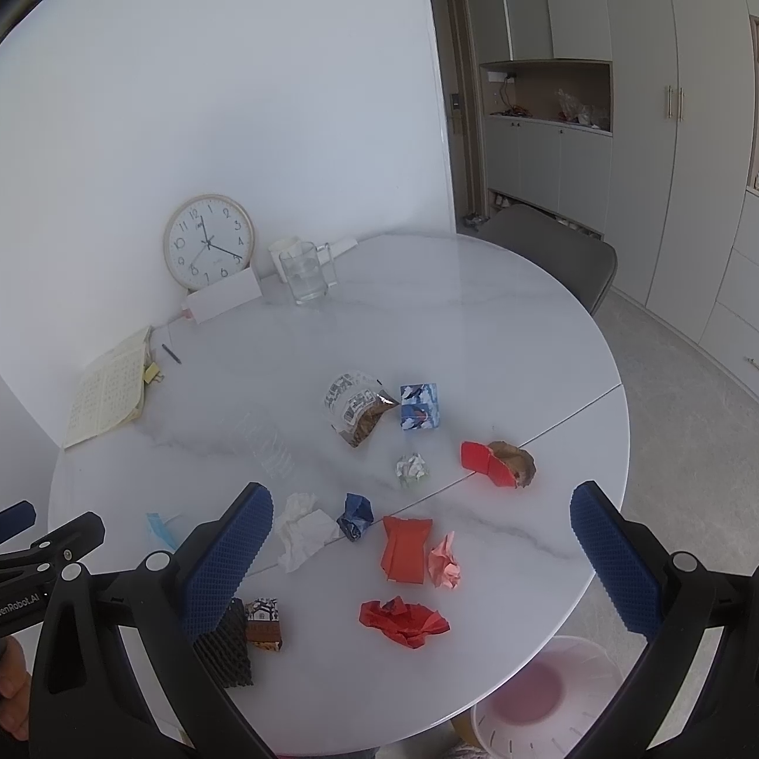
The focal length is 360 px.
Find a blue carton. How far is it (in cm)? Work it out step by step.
Location: (420, 407)
Edges: (400, 408), (437, 405)
Apparent size = √((437 − 400)² + (408 − 405)²) = 37 px
Real size ≈ 4.9 cm
Distance from the camera = focal length × real size / apparent size = 360 × 4.9 / 37 = 47.7 cm
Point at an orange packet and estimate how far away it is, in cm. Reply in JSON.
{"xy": [404, 549], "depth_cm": 35.4}
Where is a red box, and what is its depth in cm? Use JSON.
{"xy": [489, 460], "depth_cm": 40.3}
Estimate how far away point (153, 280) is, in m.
0.74
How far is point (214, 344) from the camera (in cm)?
71.2
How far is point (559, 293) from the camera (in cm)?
68.8
